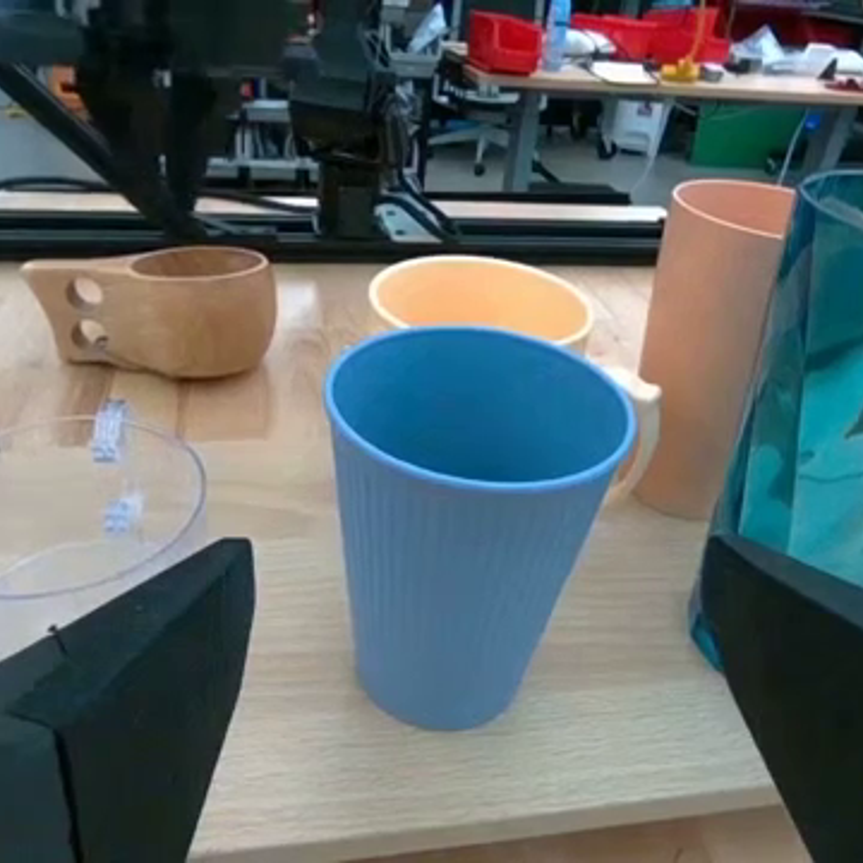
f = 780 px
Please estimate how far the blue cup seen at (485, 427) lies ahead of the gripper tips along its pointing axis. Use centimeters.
13.8 cm
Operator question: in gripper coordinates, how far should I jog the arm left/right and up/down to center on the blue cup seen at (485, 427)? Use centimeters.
right: 1.5 cm, then down: 3.0 cm
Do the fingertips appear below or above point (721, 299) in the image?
below
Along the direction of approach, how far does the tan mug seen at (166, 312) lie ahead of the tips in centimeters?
35.8 cm
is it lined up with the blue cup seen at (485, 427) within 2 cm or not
no
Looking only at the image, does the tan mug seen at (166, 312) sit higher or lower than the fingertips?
higher
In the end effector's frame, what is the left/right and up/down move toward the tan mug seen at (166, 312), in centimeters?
left: 15.1 cm, then down: 3.8 cm
